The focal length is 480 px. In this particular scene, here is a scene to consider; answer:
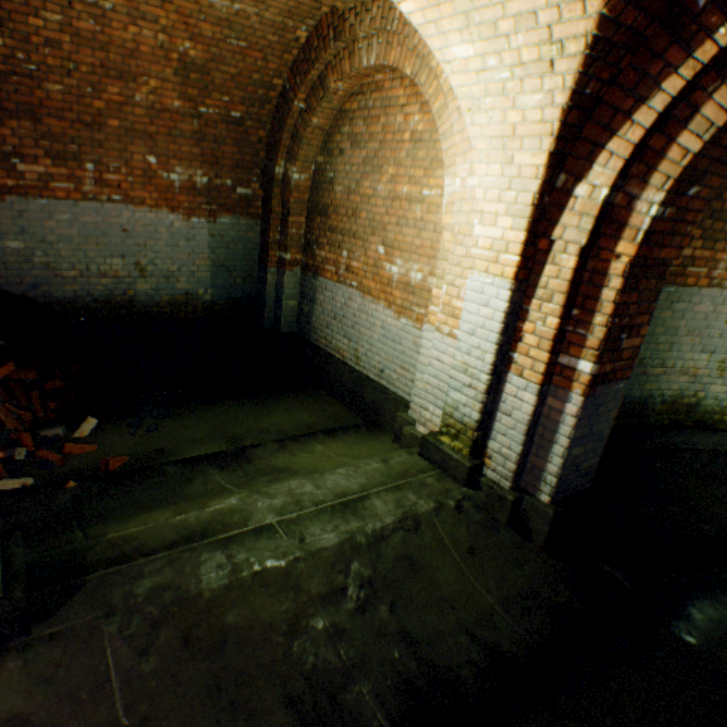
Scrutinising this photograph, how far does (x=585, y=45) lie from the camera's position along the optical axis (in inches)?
117

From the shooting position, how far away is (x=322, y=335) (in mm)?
7355

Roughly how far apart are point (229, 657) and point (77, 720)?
0.79 m

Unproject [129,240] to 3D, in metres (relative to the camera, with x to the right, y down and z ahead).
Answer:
(-3.33, -1.74, 6.63)

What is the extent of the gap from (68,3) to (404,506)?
6.02m

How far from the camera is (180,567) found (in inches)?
119

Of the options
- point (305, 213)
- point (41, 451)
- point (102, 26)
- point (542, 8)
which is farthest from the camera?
point (305, 213)

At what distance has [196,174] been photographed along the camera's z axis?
6835 mm

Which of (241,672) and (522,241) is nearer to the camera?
(241,672)

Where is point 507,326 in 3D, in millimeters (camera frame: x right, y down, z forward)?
(1196, -301, 4118)

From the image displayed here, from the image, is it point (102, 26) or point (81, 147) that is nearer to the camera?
point (102, 26)

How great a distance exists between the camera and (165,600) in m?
2.76

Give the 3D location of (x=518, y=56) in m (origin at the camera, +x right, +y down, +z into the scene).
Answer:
(1.01, -2.04, 3.32)

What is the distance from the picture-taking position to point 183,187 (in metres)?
6.80

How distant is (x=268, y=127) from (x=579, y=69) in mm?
5077

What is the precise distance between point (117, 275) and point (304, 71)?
3761mm

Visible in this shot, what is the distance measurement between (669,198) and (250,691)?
13.2ft

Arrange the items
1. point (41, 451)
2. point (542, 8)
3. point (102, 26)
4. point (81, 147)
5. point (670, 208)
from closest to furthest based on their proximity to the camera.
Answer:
point (542, 8)
point (670, 208)
point (41, 451)
point (102, 26)
point (81, 147)

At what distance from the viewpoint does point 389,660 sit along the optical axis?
2.99 m

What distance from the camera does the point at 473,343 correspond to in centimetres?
432

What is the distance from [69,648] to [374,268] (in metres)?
4.97

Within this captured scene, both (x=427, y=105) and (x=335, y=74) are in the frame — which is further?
(x=335, y=74)

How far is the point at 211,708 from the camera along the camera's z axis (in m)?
2.49
